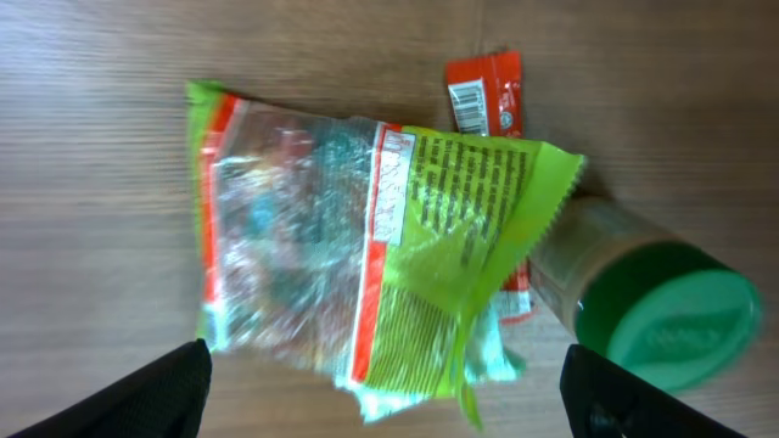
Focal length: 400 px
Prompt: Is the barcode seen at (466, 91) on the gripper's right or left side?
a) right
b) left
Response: a

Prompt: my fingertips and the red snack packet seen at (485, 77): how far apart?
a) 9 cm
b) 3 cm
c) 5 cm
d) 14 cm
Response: d

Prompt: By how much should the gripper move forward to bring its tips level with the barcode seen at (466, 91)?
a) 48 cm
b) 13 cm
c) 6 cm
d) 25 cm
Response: b

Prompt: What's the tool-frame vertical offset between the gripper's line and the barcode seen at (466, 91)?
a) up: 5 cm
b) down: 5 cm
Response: a

